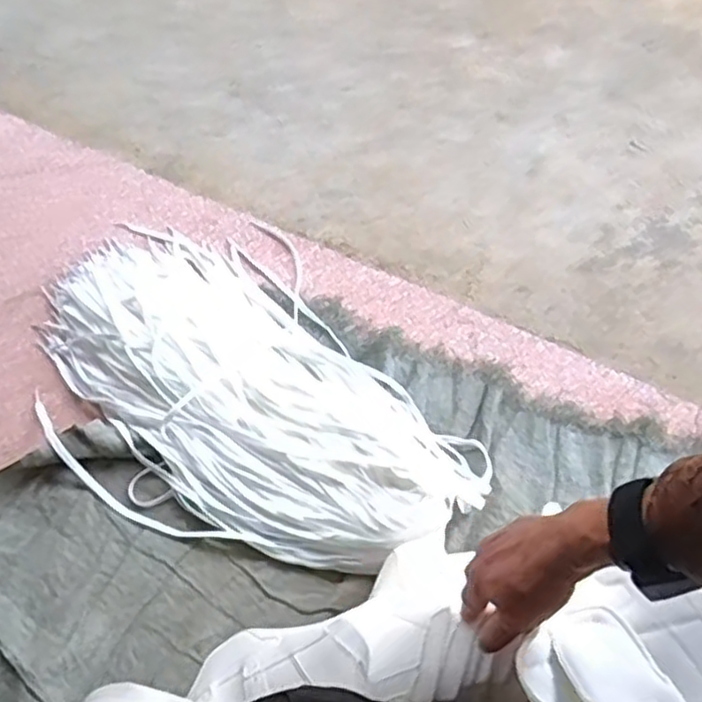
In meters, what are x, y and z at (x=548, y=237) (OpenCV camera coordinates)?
(0.325, -0.187, 1.161)

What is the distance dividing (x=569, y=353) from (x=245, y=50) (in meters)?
0.88

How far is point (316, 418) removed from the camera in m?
0.85

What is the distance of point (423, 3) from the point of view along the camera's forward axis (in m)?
1.53

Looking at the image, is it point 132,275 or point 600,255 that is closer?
point 132,275

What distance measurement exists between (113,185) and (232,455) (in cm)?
53.2

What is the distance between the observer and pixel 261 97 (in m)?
1.31

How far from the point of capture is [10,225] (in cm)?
106.4

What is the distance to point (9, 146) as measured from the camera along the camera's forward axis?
1.15 metres

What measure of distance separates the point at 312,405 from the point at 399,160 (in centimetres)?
57.2

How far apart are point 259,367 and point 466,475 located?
0.952 feet

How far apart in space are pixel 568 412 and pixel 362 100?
0.73 metres

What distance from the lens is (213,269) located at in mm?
1016

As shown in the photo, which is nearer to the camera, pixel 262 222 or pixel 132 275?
pixel 132 275

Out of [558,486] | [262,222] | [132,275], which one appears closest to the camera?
[558,486]

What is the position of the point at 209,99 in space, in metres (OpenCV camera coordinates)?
(-0.259, -0.459, 1.289)

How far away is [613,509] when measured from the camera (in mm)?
453

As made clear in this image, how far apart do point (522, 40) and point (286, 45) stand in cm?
50.1

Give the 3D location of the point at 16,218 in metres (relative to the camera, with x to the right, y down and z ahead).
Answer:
(-0.507, -0.200, 1.071)

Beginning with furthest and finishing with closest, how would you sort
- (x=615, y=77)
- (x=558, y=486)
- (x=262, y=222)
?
(x=615, y=77) → (x=262, y=222) → (x=558, y=486)

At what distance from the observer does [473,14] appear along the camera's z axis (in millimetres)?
1513

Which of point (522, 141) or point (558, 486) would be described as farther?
point (522, 141)

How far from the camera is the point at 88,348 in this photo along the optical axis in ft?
3.03
